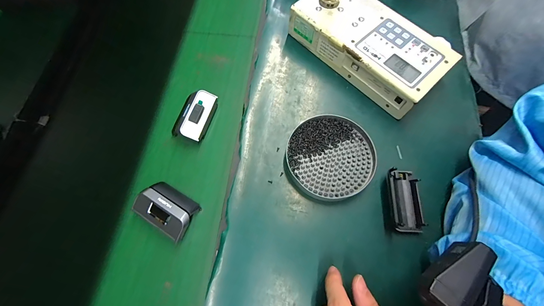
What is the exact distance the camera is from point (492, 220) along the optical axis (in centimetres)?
24.3

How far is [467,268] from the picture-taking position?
8.05 inches

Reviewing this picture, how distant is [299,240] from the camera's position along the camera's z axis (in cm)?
30.8

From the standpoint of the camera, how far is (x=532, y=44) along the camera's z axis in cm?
41.8

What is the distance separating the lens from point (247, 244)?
0.997ft

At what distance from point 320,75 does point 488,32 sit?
1.121 feet

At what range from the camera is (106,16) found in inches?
22.70

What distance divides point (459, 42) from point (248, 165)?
430 mm

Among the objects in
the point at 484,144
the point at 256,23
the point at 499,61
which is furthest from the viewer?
the point at 499,61

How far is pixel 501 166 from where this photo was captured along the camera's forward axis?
10.54 inches

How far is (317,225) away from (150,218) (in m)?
0.207

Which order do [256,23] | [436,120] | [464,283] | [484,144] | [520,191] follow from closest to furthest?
[464,283], [520,191], [484,144], [436,120], [256,23]

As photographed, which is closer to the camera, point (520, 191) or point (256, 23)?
point (520, 191)

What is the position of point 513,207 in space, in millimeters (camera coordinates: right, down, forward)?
(233, 52, 243)

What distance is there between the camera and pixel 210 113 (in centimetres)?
36.3

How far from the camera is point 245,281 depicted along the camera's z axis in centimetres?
28.5

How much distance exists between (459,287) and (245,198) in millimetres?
225

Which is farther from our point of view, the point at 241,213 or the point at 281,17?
the point at 281,17

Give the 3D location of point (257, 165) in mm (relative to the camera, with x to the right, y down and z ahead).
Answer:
(-19, 16, 339)

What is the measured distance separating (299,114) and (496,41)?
1.330ft

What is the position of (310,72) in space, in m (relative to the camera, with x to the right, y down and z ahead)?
(0.061, -0.128, 0.399)

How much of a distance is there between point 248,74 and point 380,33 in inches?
7.94

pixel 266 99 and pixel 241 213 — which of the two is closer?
pixel 241 213
